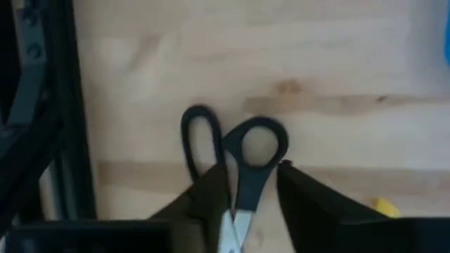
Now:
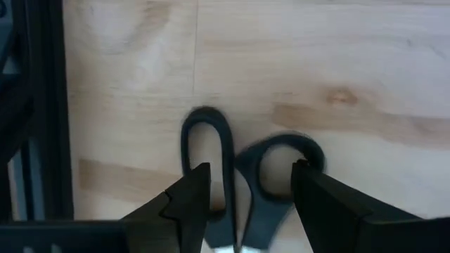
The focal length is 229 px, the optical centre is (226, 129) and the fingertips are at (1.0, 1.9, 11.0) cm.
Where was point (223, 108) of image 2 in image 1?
[209, 104]
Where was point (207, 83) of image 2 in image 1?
[194, 87]
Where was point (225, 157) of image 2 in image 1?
[215, 142]
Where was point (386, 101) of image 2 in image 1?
[324, 87]
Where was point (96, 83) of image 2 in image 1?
[107, 98]
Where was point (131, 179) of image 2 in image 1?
[142, 171]
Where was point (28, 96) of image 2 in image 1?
[59, 114]
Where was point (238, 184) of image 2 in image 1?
[228, 161]
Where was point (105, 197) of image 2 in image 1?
[121, 189]
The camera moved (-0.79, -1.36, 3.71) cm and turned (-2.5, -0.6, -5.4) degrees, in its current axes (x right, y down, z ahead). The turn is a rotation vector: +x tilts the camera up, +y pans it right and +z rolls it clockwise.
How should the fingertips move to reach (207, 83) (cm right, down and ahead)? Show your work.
Same point in image 1: (194, 87)
Lens distortion: small
Without the rotation = (194, 87) rotated by (2.5, 0.6, 5.4) degrees = (201, 74)
Disparity in y = 74 - 83 = -9 px, too small to triangulate
Depth: about 12.7 cm
Right of the camera = (x - centre x) * depth / focal length = (207 - 226) * 12.7 / 229 = -1.1 cm
Down from the camera = (y - centre y) * depth / focal length = (83 - 129) * 12.7 / 229 = -2.6 cm
Offset = (right, down, depth) - fingertips = (-1.1, -2.6, 12.7) - (1.0, 1.9, 11.0) = (-2.1, -4.5, 1.7) cm
Between the fingers? no
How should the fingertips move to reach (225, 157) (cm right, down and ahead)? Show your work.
Same point in image 1: (215, 142)
Lens distortion: small
Without the rotation = (215, 142) rotated by (2.5, 0.6, 5.4) degrees = (217, 131)
Disparity in y = 131 - 157 = -26 px
Pixels from centre = 131 - 129 = 2 px
Depth = (focal length * move down - pixels from centre * move ahead) / disparity = (229 * (-1.36) - 2 * 3.71) / (-26) = (-311.44 - 7.42) / (-26) = -318.86 / (-26) = 12.3 cm
Right of the camera = (x - centre x) * depth / focal length = (225 - 226) * 12.3 / 229 = -0.1 cm
Down from the camera = (y - centre y) * depth / focal length = (157 - 129) * 12.3 / 229 = 1.5 cm
Offset = (right, down, depth) - fingertips = (-0.1, 1.5, 12.3) - (1.0, 1.9, 11.0) = (-1.1, -0.4, 1.3) cm
Between the fingers? maybe
